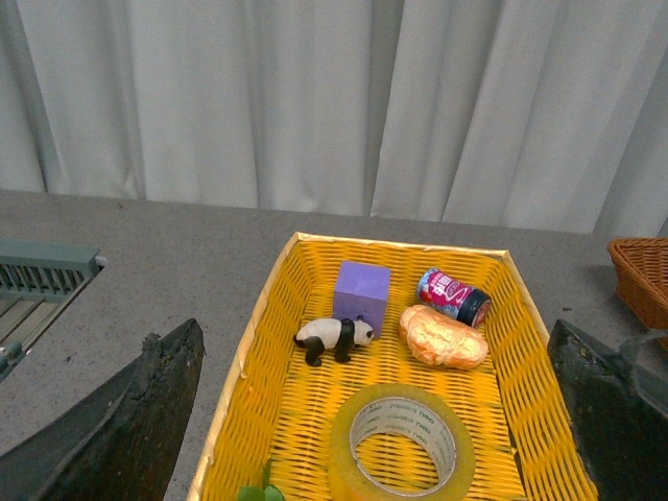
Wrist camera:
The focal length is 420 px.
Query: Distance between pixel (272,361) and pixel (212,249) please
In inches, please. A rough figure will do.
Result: Just about 11 in.
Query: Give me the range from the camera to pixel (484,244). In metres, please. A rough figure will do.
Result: Pixel (484,244) sits about 0.68 m away.
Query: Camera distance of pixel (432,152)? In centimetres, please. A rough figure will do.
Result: The depth is 68 cm.
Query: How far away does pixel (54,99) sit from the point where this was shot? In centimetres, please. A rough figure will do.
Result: About 66 cm.
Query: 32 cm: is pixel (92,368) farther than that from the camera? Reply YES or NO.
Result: YES
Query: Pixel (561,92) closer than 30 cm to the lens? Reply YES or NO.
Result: NO
